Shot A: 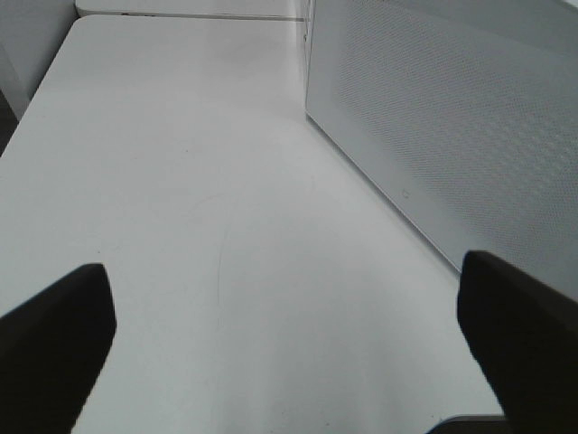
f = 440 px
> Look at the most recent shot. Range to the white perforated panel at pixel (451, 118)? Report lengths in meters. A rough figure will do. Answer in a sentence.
I'd estimate 0.34 metres.
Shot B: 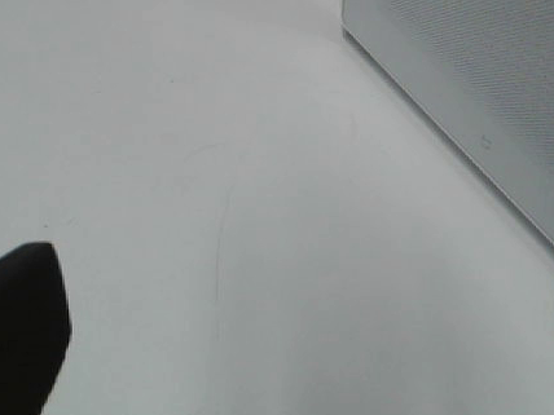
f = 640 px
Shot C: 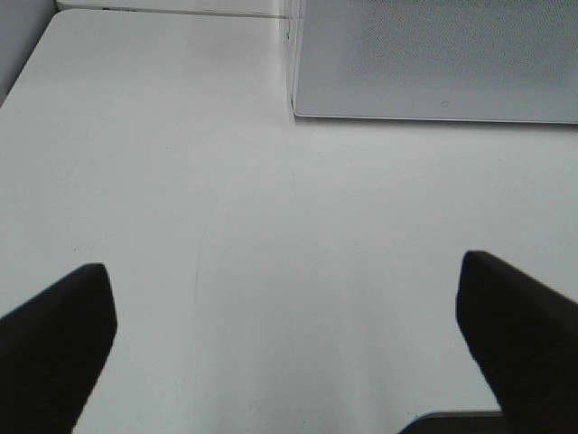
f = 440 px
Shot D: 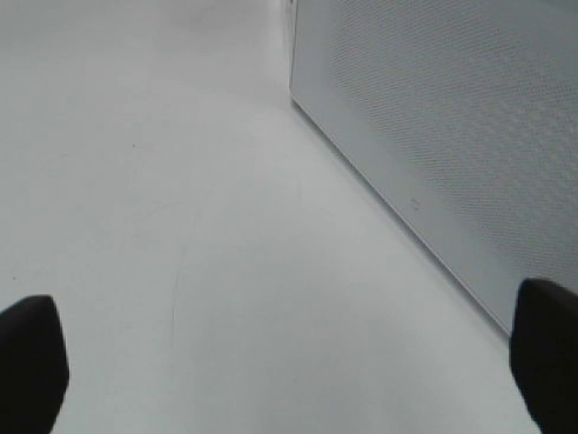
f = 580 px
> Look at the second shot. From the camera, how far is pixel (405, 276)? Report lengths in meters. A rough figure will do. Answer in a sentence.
The camera is 0.40 metres from pixel (405, 276).
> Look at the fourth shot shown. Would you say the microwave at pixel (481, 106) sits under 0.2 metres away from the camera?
no
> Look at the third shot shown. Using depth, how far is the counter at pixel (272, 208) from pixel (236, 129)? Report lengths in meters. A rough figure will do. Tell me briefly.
Close to 0.12 metres.
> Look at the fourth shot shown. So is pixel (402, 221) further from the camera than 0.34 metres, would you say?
yes
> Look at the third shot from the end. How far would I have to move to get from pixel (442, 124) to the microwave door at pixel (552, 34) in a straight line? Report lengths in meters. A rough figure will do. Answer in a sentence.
It's about 0.14 metres.
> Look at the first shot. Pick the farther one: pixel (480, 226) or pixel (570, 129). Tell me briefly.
Probably pixel (480, 226).
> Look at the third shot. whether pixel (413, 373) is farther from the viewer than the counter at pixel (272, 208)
no
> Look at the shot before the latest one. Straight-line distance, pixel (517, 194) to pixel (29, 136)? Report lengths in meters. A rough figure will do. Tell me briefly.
Looks like 0.53 metres.
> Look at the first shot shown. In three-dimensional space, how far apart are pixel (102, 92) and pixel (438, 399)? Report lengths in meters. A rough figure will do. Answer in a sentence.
They're about 0.50 metres apart.
